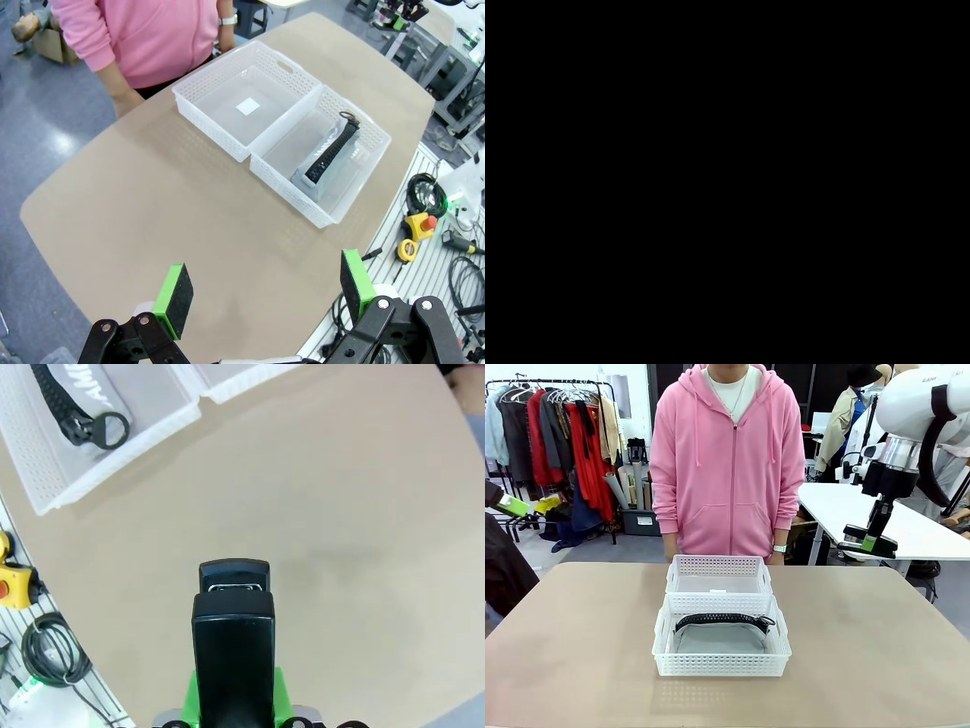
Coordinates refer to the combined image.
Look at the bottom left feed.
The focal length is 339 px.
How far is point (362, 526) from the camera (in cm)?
36.1
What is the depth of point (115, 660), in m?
0.446
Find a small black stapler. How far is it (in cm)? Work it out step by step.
Position in the image: (232, 673)
Edges: (197, 679), (275, 678)
Size in pixels = sqrt((275 - 197)**2 + (679 - 678)**2) = 78 px
Real size ~ 2.5 cm
Distance = focal length * real size / size in pixels = 339 * 2.5 / 78 = 10.9 cm
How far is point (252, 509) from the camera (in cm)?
37.2
